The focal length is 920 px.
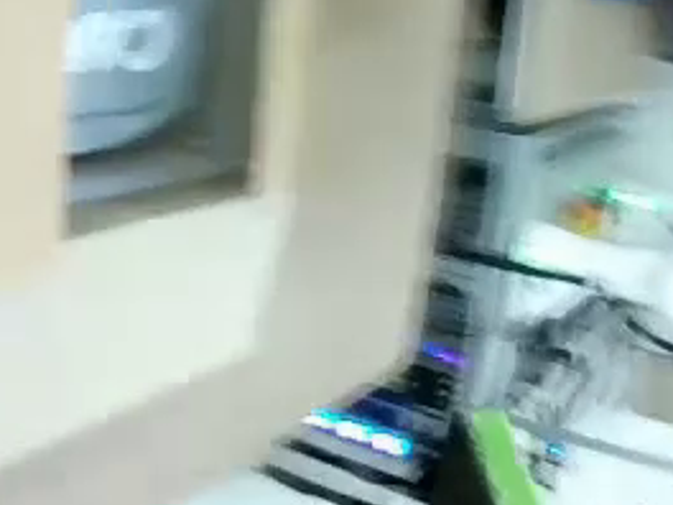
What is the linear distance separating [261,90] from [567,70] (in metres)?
1.54

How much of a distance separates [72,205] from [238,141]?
0.12 m

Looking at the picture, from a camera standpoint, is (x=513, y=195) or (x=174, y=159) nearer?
(x=174, y=159)

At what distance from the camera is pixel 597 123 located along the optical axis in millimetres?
2232

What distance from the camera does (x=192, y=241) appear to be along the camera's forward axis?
0.51 meters

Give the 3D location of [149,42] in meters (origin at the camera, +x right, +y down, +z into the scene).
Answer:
(-0.104, -0.119, 0.507)

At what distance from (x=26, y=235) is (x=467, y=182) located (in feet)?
6.92

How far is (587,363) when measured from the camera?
251.6 centimetres

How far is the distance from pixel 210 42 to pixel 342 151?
31.2 cm

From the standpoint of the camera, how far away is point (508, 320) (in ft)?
6.31

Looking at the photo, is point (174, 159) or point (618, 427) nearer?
point (174, 159)

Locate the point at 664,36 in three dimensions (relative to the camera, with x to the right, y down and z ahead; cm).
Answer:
(96.6, -59.7, 253.0)

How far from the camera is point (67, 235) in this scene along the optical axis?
0.43m

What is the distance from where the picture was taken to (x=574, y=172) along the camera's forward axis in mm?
2107

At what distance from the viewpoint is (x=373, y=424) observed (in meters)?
2.44

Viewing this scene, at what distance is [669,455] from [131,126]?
167.4 centimetres

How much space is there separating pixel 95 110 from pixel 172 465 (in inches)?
14.18

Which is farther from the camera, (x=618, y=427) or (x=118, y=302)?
(x=618, y=427)

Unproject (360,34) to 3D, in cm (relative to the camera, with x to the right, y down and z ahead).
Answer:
(2.5, -19.5, 82.2)

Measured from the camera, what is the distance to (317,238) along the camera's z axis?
844mm

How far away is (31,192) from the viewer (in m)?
0.40
